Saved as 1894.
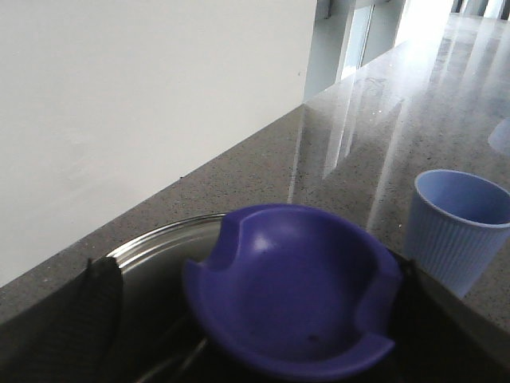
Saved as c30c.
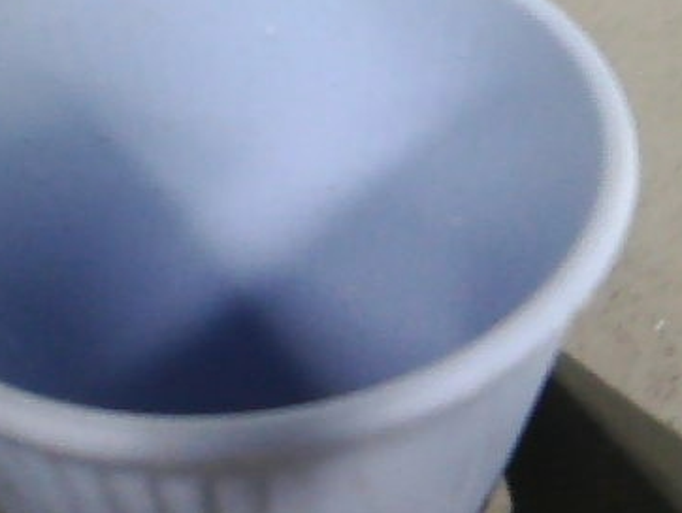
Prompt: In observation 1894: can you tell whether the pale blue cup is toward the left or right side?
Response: right

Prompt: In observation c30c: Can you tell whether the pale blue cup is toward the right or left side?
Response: left

